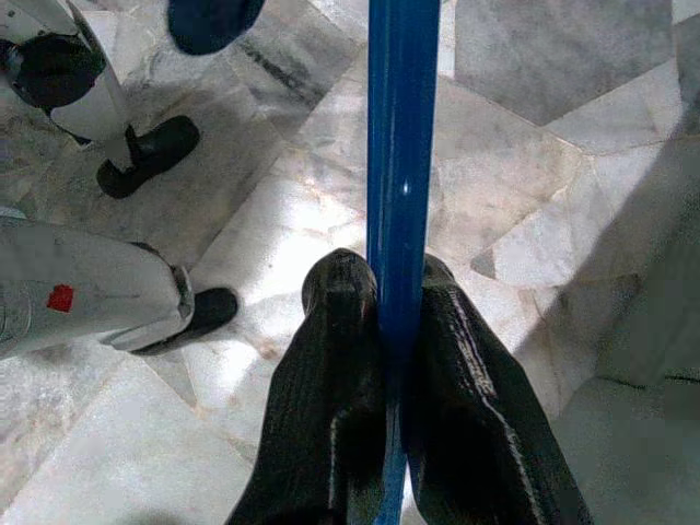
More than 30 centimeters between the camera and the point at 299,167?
yes
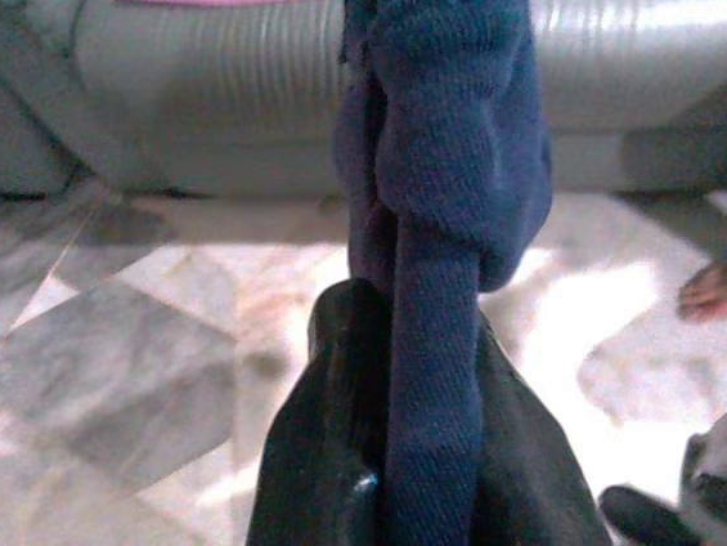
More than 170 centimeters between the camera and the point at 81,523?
no
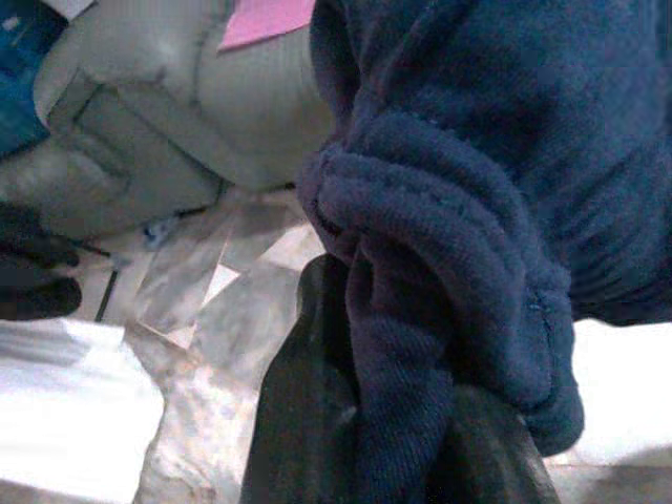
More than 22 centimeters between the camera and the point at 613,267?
no
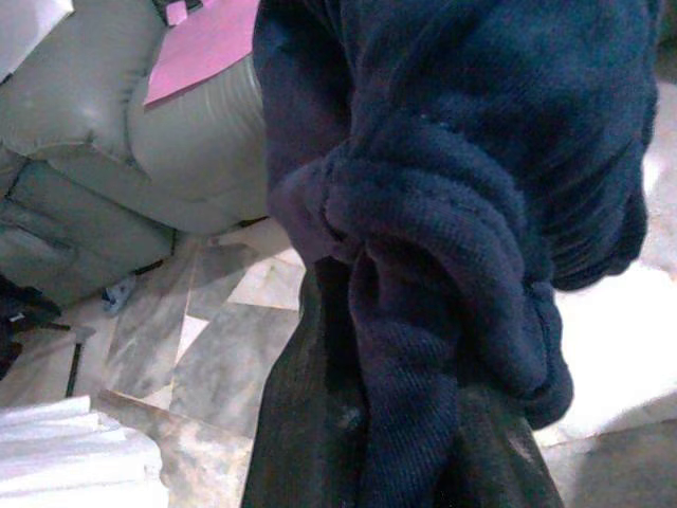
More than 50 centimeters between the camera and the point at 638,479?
yes
